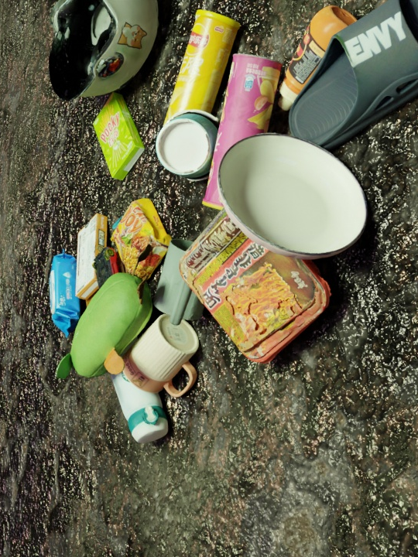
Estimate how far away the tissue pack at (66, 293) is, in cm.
138.3
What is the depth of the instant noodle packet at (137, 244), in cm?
123.4
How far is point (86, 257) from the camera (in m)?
1.33
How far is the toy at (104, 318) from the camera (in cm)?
112.6
